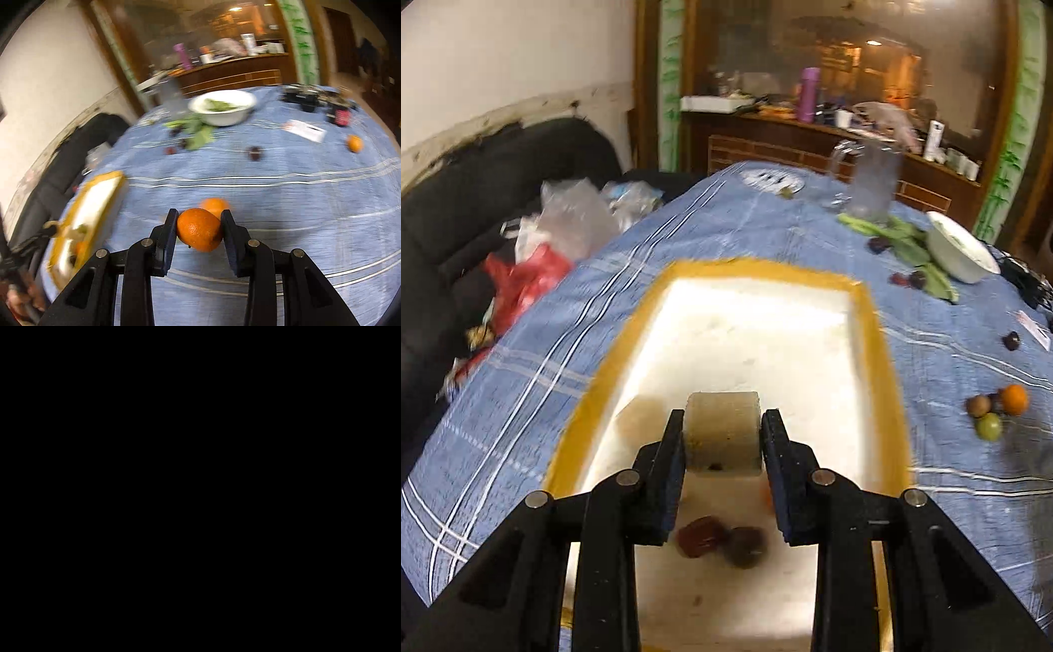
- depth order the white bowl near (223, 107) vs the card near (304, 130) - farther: The white bowl.
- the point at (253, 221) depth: 18.1 centimeters.
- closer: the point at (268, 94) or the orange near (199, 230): The orange near (199, 230).
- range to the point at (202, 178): 26.5 centimeters.
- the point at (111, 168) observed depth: 41.2 centimeters.
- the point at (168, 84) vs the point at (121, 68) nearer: The point at (168, 84).
